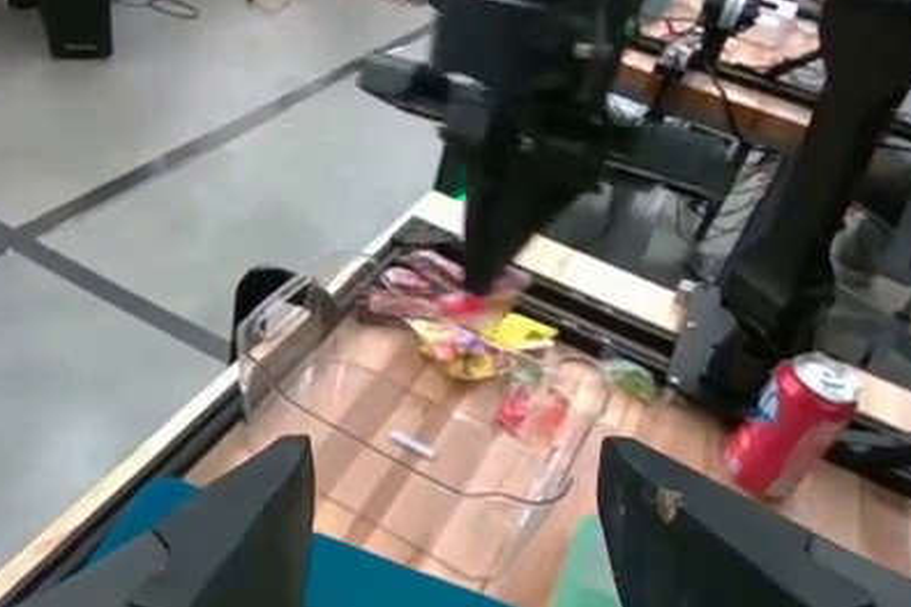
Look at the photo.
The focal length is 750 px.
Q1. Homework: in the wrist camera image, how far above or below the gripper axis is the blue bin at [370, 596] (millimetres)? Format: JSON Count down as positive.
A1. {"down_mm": 259}

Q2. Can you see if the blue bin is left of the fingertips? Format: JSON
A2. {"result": true}

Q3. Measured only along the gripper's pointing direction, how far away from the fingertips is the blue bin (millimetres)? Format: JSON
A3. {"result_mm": 298}

